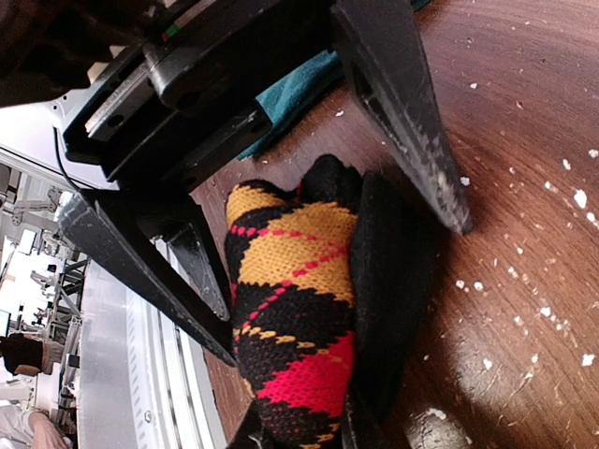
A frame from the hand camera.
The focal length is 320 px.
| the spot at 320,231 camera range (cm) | 8.2 |
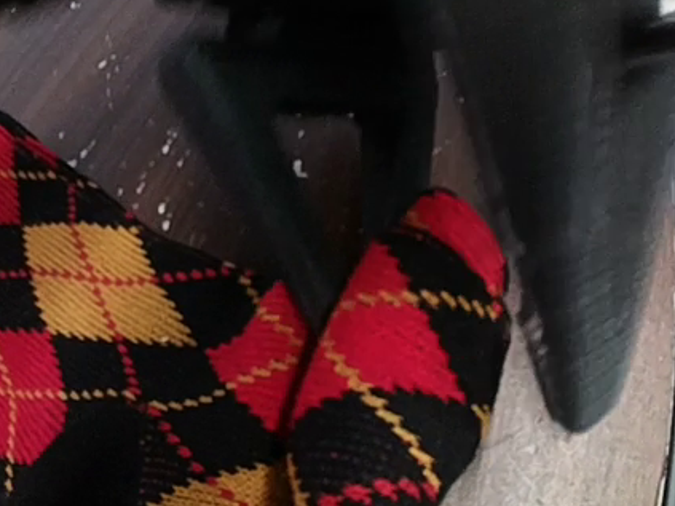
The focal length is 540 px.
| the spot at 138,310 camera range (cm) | 11.1 |
